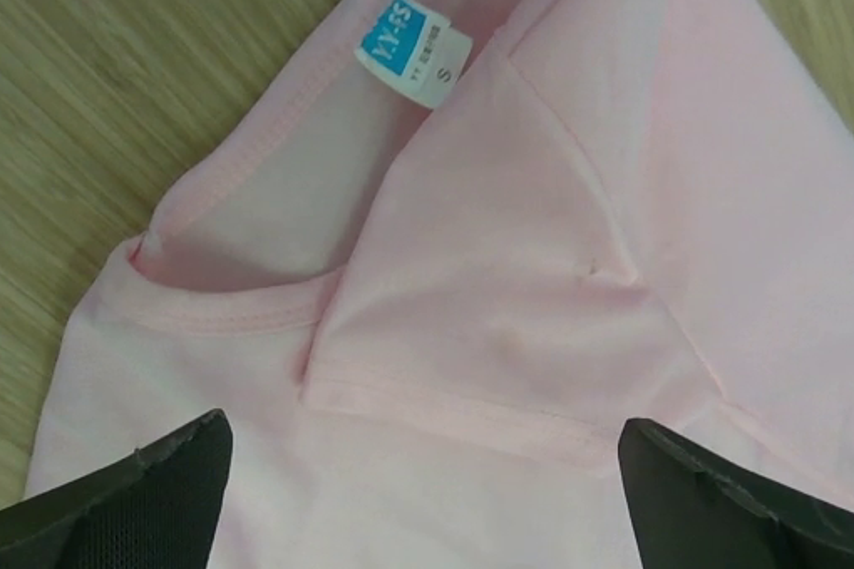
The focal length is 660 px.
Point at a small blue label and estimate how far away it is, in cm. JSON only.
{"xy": [394, 37], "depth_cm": 18.8}
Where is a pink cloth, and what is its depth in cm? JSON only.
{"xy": [427, 310], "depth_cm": 23.1}
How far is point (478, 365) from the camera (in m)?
0.246
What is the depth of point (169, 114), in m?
0.182
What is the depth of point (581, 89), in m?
0.221
